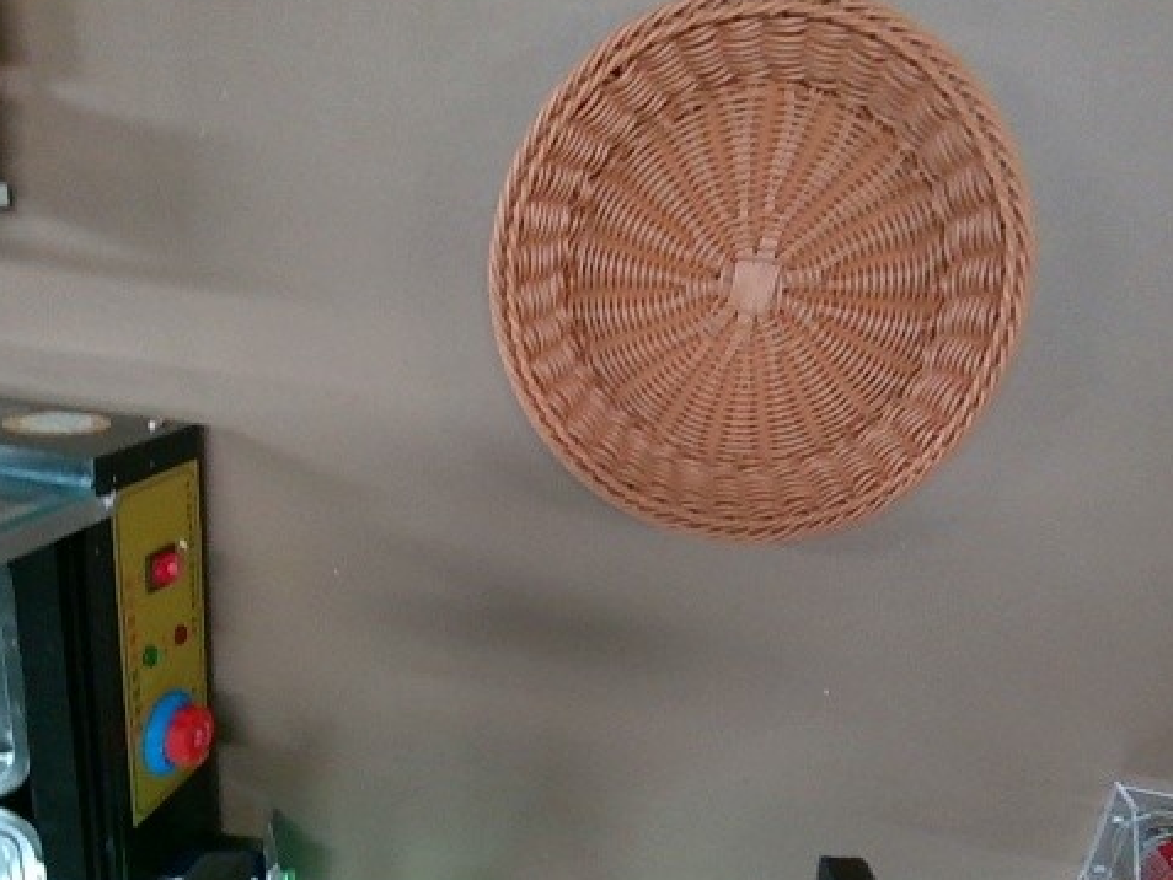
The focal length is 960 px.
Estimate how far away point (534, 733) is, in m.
0.69
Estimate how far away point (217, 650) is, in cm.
69.9
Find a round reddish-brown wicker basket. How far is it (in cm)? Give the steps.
Location: (763, 239)
Opposite edges: (501, 208), (1022, 312)
Apparent span = sqrt((1022 - 501)^2 + (312 - 208)^2) = 531 px
Real span: about 28.7 cm
Depth = focal length * real span / apparent span = 960 * 28.7 / 531 = 51.9 cm
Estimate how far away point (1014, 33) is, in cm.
51.3
